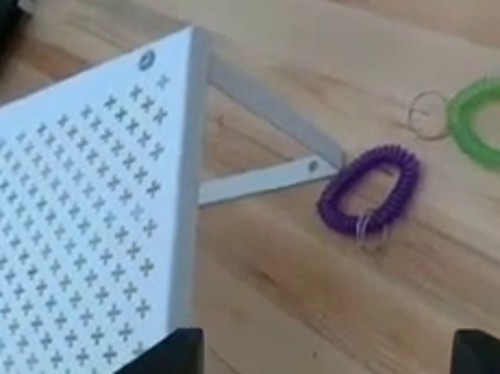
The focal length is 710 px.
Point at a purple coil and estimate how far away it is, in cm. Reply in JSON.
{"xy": [351, 225], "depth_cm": 38.2}
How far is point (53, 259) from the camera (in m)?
0.31
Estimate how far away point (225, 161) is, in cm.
45.7
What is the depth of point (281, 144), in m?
0.43
